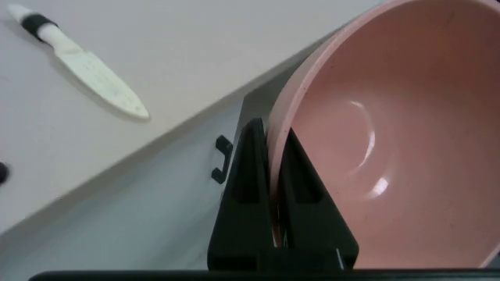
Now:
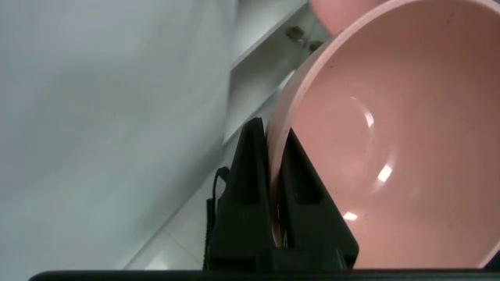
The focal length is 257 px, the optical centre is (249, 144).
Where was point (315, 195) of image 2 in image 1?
on the gripper
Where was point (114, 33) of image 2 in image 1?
[170, 214]
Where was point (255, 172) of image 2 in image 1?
on the gripper
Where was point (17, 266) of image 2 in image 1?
out of view
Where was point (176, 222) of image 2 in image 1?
out of view
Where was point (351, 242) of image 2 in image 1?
on the gripper
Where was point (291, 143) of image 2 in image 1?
on the gripper
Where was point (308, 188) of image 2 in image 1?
on the gripper
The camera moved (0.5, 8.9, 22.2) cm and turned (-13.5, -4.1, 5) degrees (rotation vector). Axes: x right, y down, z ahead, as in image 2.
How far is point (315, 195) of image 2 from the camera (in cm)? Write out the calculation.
Same point in image 1: it moves with the camera, so can't triangulate
Depth by eye ≈ 8.6 cm
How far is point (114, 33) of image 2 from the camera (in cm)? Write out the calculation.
Same point in image 1: (170, 214)
Lens distortion: small
Corrected for the turn = (170, 214) rotated by (13.5, 4.1, -5) degrees = (196, 157)
Shift in y = 157 − 33 = 124 px
Pixels from centre = 157 − 144 = 13 px
Depth = (focal length × move down − pixels from centre × move ahead) / shift = (257 × 8.9 − 13 × 22.2) / 124 = (2287.3 − 288.6) / 124 = 1998.7 / 124 = 16.1 cm
